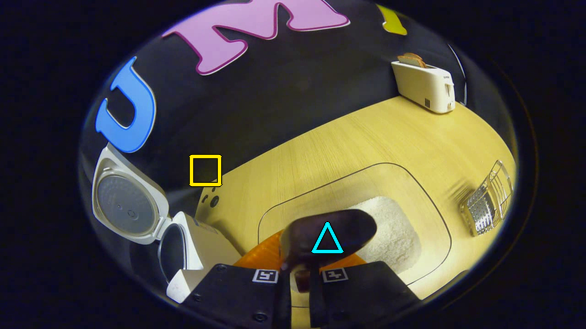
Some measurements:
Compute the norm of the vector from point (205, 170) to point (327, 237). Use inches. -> Around 20.5 in
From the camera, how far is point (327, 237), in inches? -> Around 2.5 in
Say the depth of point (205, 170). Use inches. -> Around 18.2 in
